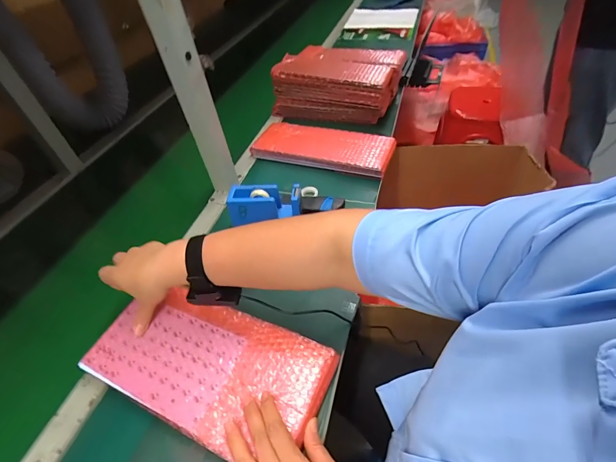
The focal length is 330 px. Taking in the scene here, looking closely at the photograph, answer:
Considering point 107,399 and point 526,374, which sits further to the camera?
point 107,399

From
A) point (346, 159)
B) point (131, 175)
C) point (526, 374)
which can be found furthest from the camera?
point (131, 175)

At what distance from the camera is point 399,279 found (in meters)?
0.310

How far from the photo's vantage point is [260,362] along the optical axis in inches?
16.62

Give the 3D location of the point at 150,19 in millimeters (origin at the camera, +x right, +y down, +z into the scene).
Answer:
(-227, -304, 476)

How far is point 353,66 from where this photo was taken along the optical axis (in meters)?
0.860

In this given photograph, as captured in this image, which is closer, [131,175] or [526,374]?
[526,374]

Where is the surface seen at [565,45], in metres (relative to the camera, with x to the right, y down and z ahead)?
(0.774, -0.557, 0.994)

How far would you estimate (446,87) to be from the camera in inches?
79.84

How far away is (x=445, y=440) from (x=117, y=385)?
0.398m

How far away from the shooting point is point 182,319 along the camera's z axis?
1.564ft

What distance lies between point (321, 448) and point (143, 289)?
0.930 ft

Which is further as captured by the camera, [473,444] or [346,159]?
[346,159]

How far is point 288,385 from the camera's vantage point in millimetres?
402

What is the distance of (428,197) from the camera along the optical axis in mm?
1126

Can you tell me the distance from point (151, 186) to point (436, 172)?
0.955 metres

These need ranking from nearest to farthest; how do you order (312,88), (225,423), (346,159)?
(225,423) → (346,159) → (312,88)

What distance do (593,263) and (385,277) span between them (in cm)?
15.7

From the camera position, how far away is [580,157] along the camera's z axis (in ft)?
4.021

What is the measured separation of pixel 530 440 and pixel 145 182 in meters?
1.181

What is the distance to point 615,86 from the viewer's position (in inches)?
40.90

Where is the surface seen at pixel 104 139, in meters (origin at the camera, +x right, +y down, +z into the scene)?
(-0.592, -0.265, 0.961)

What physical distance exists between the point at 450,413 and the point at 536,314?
0.092 meters
